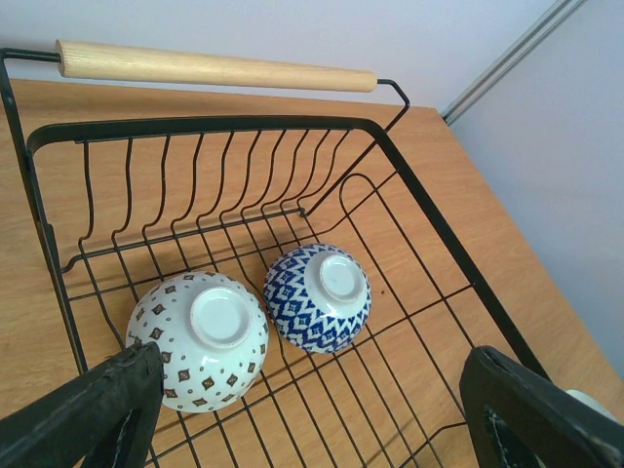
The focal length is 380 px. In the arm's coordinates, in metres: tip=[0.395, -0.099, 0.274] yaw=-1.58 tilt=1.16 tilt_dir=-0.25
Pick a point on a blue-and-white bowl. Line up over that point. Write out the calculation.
Blue-and-white bowl: pixel (317, 288)
Going straight down, the gripper lands at: (140, 462)
Gap right in the picture ≈ 0.109 m
Gap up in the picture ≈ 0.141 m
Picture right, in the arm's axes = (cos(yaw), sin(yaw)) = (cos(-1.58), sin(-1.58)) = (-0.009, -1.000)
Picture up, in the arm's axes = (-sin(yaw), cos(yaw)) = (1.000, -0.009)
Move = gap right × picture right + gap up × picture up = 0.109 × (-0.009, -1.000) + 0.141 × (1.000, -0.009) = (0.140, -0.110) m
Goal = tip + move = (0.395, -0.099) + (0.140, -0.110) = (0.535, -0.209) m
Distance to move = √(0.140² + (-0.110)²) = 0.178 m
Lined up before the move (within 0.02 m)? 0.178 ≥ 0.02, so no
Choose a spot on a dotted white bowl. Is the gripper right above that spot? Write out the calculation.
Dotted white bowl: pixel (205, 321)
Going straight down, the gripper lands at: (140, 462)
Gap right in the picture ≈ 0.011 m
Gap up in the picture ≈ 0.085 m
Picture right, in the arm's axes = (cos(yaw), sin(yaw)) = (cos(-1.58), sin(-1.58)) = (-0.009, -1.000)
Picture up, in the arm's axes = (-sin(yaw), cos(yaw)) = (1.000, -0.009)
Move = gap right × picture right + gap up × picture up = 0.011 × (-0.009, -1.000) + 0.085 × (1.000, -0.009) = (0.085, -0.012) m
Goal = tip + move = (0.395, -0.099) + (0.085, -0.012) = (0.480, -0.111) m
Distance to move = √(0.085² + (-0.012)²) = 0.086 m
Lined up (within 0.02 m)? 0.086 ≥ 0.02, so no
